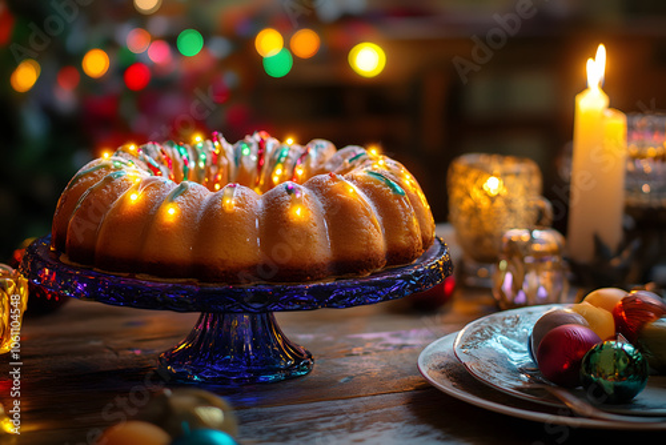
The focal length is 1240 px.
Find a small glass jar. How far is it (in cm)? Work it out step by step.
Pixel: (530, 269)
Edges: (512, 308), (546, 228)
Apparent size = sqrt((546 - 512)^2 + (308 - 228)^2) = 87 px
Physical size: about 7.0 cm
Depth = focal length * physical size / apparent size = 1240 * 7.0 / 87 = 99.8 cm
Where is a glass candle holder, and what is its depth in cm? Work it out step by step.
Pixel: (492, 207)
Edges: (466, 283), (509, 156)
Apparent size = sqrt((509 - 466)^2 + (283 - 156)^2) = 134 px
Physical size: about 12.0 cm
Depth = focal length * physical size / apparent size = 1240 * 12.0 / 134 = 111.0 cm
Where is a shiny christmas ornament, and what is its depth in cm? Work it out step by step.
Pixel: (189, 412)
Edges: (145, 408), (235, 416)
Apparent size = sqrt((235 - 145)^2 + (416 - 408)^2) = 90 px
Physical size: about 4.9 cm
Depth = focal length * physical size / apparent size = 1240 * 4.9 / 90 = 67.5 cm
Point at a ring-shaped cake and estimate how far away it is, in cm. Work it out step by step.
Pixel: (241, 212)
Edges: (55, 215), (430, 212)
Apparent size = sqrt((430 - 55)^2 + (215 - 212)^2) = 375 px
Physical size: about 24.0 cm
Depth = focal length * physical size / apparent size = 1240 * 24.0 / 375 = 79.4 cm
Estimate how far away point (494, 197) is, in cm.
110.6
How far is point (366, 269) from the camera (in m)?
0.79
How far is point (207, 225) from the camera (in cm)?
77.7
